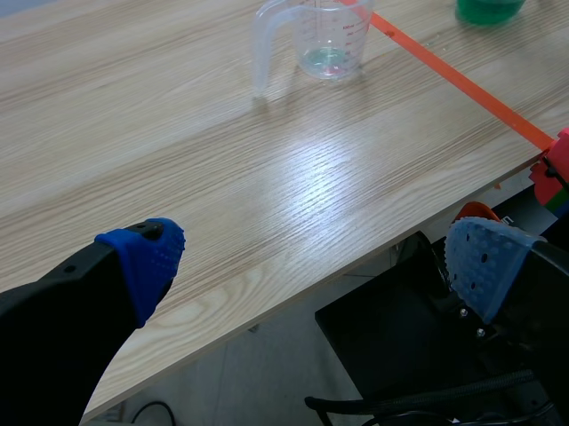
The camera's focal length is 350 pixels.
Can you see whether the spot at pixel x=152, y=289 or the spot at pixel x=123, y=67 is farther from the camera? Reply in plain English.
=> Between the spot at pixel x=152, y=289 and the spot at pixel x=123, y=67, the greater distance from the camera belongs to the spot at pixel x=123, y=67.
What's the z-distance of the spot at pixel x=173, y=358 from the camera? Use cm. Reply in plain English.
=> In camera coordinates, the spot at pixel x=173, y=358 has a depth of 24.6 centimetres.
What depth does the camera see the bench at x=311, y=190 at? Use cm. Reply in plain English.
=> The camera is separated from the bench at x=311, y=190 by 31.2 centimetres.
